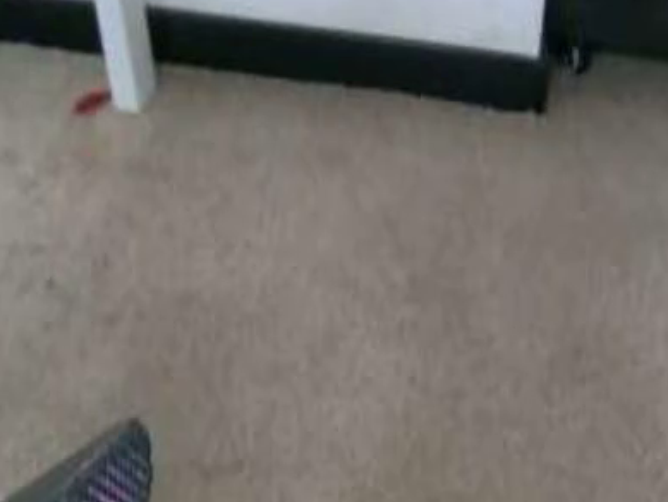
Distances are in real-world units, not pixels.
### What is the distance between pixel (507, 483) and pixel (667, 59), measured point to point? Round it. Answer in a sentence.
A straight line from pixel (507, 483) to pixel (667, 59) would be 0.53 metres long.

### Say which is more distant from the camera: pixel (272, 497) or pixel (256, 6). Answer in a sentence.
As for pixel (272, 497) and pixel (256, 6), the farther away is pixel (256, 6).

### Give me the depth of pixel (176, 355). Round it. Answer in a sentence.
Pixel (176, 355) has a depth from the camera of 0.68 metres.

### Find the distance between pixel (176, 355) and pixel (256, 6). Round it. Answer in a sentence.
The distance of pixel (176, 355) from pixel (256, 6) is about 0.38 metres.

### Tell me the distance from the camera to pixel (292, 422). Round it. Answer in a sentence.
From where the picture was taken, pixel (292, 422) is about 0.63 metres away.

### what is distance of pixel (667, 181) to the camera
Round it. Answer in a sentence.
Along the camera's viewing axis, pixel (667, 181) is 0.84 metres out.

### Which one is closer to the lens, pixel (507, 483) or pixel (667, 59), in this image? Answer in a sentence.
Of pixel (667, 59) and pixel (507, 483), the one nearer the lens is pixel (507, 483).

